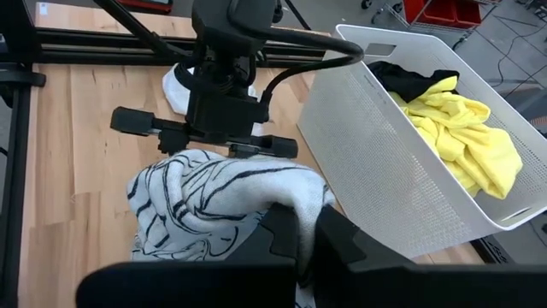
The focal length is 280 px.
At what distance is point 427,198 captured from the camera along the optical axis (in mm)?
347

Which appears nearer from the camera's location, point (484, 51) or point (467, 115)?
point (467, 115)

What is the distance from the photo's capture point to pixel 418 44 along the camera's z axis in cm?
57.2

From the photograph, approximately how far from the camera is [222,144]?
282 millimetres

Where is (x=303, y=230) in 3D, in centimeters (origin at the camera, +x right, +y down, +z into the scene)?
(0.9, 2.2, 8.2)

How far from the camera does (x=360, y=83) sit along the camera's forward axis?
0.409 meters

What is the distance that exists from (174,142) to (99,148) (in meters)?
0.240

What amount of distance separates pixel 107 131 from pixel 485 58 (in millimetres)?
4066

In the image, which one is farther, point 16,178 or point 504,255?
point 504,255

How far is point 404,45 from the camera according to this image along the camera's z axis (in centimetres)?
56.0

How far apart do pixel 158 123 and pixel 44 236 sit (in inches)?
8.98

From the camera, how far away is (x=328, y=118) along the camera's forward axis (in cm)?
49.4

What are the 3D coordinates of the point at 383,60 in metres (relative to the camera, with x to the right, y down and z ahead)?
(0.223, -0.194, 0.561)

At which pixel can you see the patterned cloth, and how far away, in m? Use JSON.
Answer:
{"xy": [278, 198], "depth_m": 0.093}

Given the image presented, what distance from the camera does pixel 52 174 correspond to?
380 millimetres

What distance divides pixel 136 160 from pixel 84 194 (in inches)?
3.35

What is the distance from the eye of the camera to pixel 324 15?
2738 millimetres
